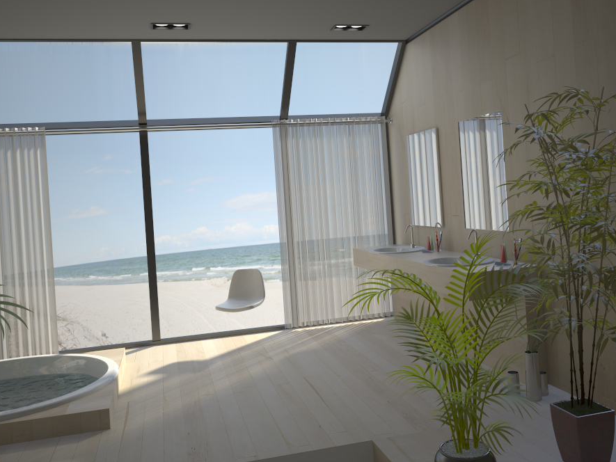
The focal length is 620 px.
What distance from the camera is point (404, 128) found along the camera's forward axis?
6029 millimetres

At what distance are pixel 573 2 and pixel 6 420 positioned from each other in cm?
410

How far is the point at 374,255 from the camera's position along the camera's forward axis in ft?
18.3

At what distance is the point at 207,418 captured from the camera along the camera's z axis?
3881 millimetres

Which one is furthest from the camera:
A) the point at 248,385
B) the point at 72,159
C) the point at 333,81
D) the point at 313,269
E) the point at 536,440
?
the point at 333,81

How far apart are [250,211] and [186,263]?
6.91 feet

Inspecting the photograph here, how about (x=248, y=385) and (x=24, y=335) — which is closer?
(x=248, y=385)

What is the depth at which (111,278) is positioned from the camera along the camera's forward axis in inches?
617

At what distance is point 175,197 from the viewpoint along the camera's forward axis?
52.6 feet

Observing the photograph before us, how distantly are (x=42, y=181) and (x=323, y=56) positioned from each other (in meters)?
11.7

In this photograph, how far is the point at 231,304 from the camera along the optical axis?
224 inches

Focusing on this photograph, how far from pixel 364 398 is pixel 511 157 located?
1907 millimetres

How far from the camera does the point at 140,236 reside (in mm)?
15846

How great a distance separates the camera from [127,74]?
614 inches

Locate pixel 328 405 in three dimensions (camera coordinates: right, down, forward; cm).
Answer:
(13, 109, 395)

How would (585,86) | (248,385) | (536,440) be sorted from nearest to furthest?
1. (536,440)
2. (585,86)
3. (248,385)

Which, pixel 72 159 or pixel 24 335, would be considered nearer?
pixel 24 335

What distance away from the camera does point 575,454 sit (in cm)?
282

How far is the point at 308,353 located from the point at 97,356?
1.70 meters

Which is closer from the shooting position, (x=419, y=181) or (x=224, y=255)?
(x=419, y=181)

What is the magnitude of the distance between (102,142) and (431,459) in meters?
14.1

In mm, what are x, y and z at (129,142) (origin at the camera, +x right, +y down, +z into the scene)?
(-4524, -2259, 15673)

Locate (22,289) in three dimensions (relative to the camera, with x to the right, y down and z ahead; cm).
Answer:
(-254, 51, 561)
